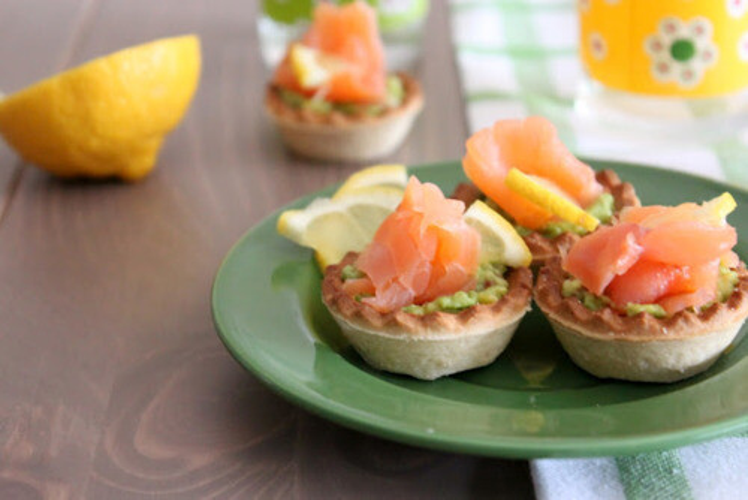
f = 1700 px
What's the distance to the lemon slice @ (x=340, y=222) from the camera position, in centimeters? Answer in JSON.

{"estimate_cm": 47.4}

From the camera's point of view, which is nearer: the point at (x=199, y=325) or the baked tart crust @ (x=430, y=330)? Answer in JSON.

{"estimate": "baked tart crust @ (x=430, y=330)"}

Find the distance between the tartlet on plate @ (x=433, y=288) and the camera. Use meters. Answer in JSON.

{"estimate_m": 0.427}

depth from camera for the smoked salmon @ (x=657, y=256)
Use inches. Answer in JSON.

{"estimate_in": 16.1}

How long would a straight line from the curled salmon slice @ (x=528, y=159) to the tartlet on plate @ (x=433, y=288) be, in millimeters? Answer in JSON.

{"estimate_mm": 58}

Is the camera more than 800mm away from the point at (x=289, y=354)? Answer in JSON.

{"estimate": false}

